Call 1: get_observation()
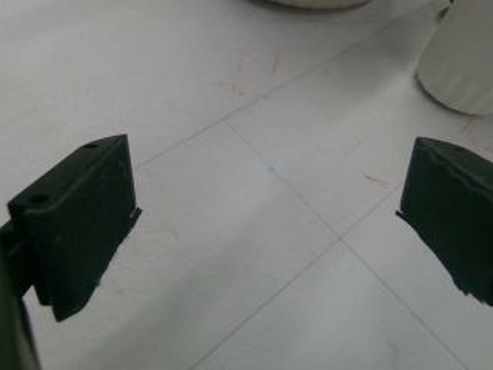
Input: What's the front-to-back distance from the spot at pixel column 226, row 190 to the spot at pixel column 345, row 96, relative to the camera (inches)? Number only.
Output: 1.7
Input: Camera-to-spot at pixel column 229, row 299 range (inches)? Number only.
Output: 5.6
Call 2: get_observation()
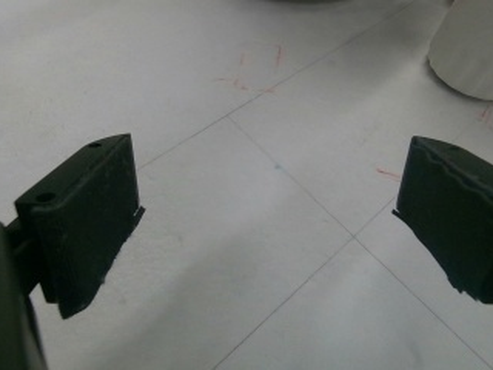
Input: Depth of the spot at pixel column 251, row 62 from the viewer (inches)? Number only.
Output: 8.2
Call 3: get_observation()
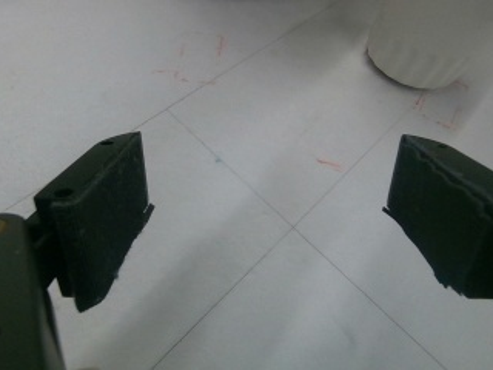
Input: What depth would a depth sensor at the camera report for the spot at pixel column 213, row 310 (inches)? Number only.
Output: 5.3
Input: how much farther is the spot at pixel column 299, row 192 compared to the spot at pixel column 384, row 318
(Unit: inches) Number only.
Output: 1.0
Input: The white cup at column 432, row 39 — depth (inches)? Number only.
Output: 6.8
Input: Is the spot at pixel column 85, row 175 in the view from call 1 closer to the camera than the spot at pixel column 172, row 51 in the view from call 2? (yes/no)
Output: yes
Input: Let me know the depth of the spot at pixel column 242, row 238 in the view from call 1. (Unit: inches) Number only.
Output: 6.2
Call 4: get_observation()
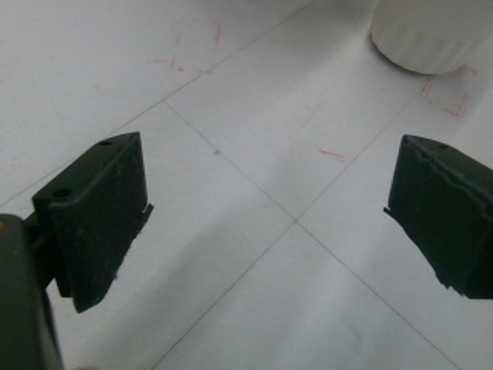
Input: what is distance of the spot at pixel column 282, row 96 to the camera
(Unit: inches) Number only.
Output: 7.2
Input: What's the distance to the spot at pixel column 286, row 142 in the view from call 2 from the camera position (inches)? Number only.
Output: 7.0
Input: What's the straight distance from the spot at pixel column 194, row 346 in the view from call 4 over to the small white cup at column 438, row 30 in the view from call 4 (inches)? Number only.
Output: 7.3
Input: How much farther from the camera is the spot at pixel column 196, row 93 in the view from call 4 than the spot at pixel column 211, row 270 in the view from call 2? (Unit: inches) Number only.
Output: 1.4
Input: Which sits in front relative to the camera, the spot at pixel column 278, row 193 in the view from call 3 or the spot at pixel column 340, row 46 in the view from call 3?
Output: spot at pixel column 278, row 193 in the view from call 3
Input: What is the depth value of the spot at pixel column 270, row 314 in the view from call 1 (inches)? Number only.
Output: 5.6
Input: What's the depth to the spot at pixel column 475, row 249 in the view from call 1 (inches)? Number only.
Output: 2.8
